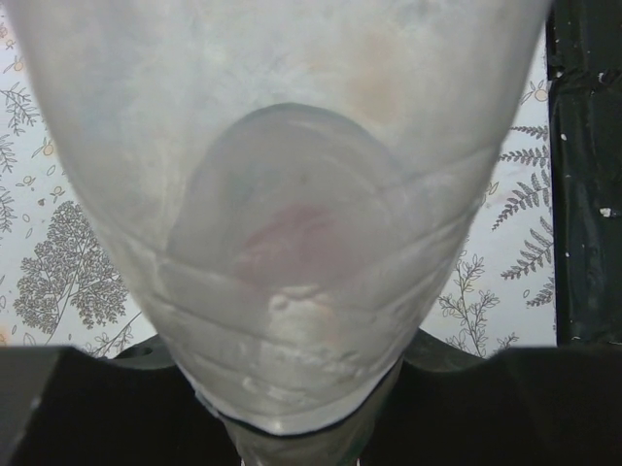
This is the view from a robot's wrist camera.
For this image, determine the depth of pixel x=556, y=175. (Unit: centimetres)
23.5 centimeters
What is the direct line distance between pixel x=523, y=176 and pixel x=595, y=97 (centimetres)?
7.4 centimeters
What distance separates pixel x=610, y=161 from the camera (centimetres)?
23.0 centimeters
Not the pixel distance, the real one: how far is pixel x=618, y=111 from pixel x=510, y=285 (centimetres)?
13.4 centimeters
